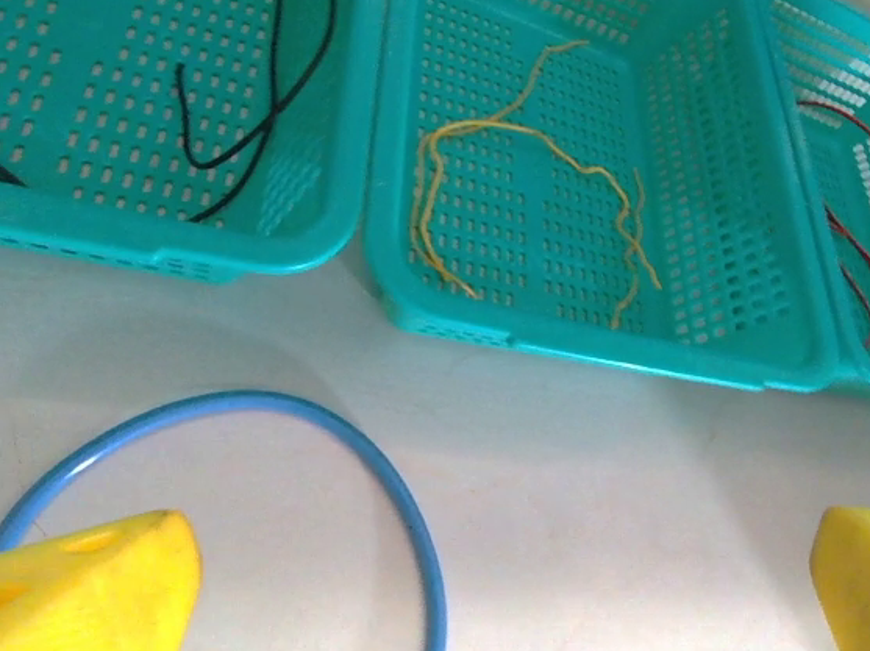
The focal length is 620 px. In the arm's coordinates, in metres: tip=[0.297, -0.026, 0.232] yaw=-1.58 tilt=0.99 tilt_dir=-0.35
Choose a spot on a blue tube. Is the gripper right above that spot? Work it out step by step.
Blue tube: pixel (166, 416)
Spot straight below the gripper: (283, 590)
Gap right in the image ≈ -0.062 m
Gap up in the image ≈ 0.069 m
Image right, in the arm's axes = (cos(yaw), sin(yaw)) = (cos(-1.58), sin(-1.58)) = (-0.009, -1.000)
Image up, in the arm's axes = (-sin(yaw), cos(yaw)) = (1.000, -0.009)
Move = gap right × image right + gap up × image up = -0.062 × (-0.009, -1.000) + 0.069 × (1.000, -0.009) = (0.070, 0.061) m
New position = tip + move = (0.297, -0.026) + (0.070, 0.061) = (0.367, 0.035) m
Distance to move = √(0.070² + 0.061²) = 0.093 m
Lined up (within 0.02 m)? 0.093 ≥ 0.02, so no
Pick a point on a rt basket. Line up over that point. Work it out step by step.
Rt basket: pixel (669, 99)
Spot straight below the gripper: (283, 590)
Gap right in the image ≈ 0.231 m
Gap up in the image ≈ 0.348 m
Image right, in the arm's axes = (cos(yaw), sin(yaw)) = (cos(-1.58), sin(-1.58)) = (-0.009, -1.000)
Image up, in the arm's axes = (-sin(yaw), cos(yaw)) = (1.000, -0.009)
Move = gap right × image right + gap up × image up = 0.231 × (-0.009, -1.000) + 0.348 × (1.000, -0.009) = (0.346, -0.234) m
New position = tip + move = (0.297, -0.026) + (0.346, -0.234) = (0.643, -0.260) m
Distance to move = √(0.346² + (-0.234)²) = 0.418 m
Lined up before moving (within 0.02 m)? 0.418 ≥ 0.02, so no
